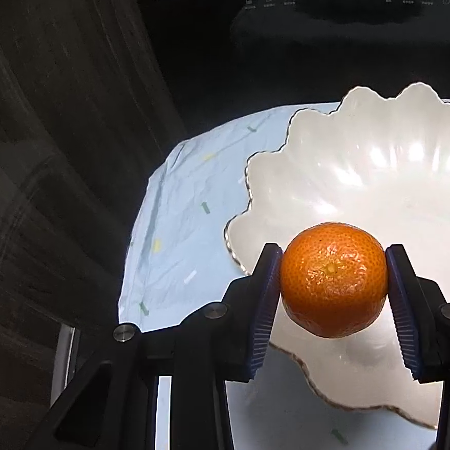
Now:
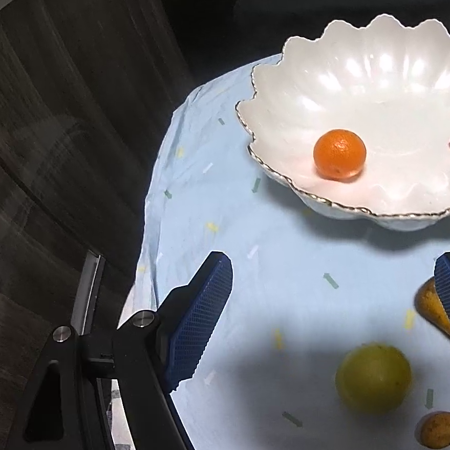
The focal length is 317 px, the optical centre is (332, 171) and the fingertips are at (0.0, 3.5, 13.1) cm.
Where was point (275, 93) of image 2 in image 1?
[277, 191]
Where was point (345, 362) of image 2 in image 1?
out of view
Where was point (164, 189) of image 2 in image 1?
[139, 299]
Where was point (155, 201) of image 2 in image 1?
[131, 311]
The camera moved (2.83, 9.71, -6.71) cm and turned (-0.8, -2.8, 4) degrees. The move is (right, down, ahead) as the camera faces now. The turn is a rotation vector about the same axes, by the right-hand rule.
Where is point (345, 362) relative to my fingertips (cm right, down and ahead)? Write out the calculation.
Same point in image 1: out of view, so can't triangulate
Depth ≈ 16.2 cm
Right of the camera ≈ 0.8 cm
Down from the camera ≈ 11.2 cm
Offset = (right, down, depth) - fingertips = (0.8, 11.2, 16.2) - (0.0, 3.5, 13.1) = (0.8, 7.7, 3.1) cm
Between the fingers? no
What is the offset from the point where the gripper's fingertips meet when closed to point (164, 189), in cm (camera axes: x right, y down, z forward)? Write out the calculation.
Same point in image 1: (139, 299)
Lens distortion: too large to triangulate
Depth ≈ 29.6 cm
Right of the camera ≈ -17.5 cm
Down from the camera ≈ 1.8 cm
Offset = (right, down, depth) - fingertips = (-17.5, 1.8, 29.6) - (0.0, 3.5, 13.1) = (-17.5, -1.7, 16.5) cm
Between the fingers? no
